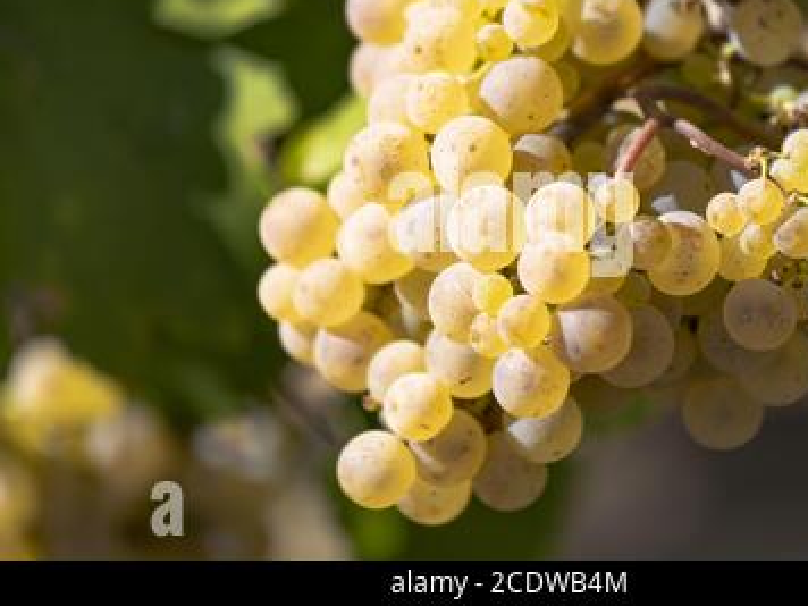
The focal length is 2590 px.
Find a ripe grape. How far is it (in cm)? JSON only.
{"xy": [384, 160], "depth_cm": 43.6}
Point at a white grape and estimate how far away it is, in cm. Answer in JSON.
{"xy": [375, 468], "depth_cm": 44.3}
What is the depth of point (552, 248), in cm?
41.0
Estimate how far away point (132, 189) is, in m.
0.616
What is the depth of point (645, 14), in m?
0.466
